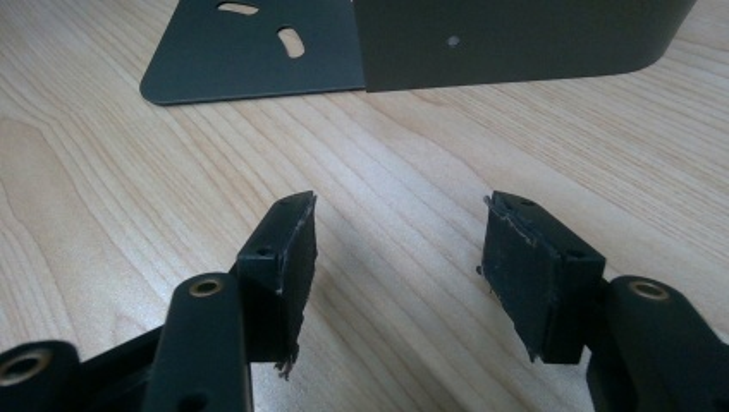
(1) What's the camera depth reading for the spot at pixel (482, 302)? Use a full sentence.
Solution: The estimated depth of the spot at pixel (482, 302) from the camera is 4 inches.
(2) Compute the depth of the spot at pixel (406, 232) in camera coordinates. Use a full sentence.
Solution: The scene depth at the spot at pixel (406, 232) is 5 inches.
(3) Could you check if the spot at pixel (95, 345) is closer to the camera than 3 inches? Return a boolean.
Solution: False
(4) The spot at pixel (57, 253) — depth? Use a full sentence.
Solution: The scene depth at the spot at pixel (57, 253) is 5 inches.
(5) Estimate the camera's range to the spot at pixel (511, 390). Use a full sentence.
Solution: Looking through the camera, the spot at pixel (511, 390) is about 4 inches away.
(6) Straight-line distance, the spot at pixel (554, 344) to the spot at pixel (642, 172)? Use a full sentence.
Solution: The vector from the spot at pixel (554, 344) to the spot at pixel (642, 172) has a length of 3 inches.
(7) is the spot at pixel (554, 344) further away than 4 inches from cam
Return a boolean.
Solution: False
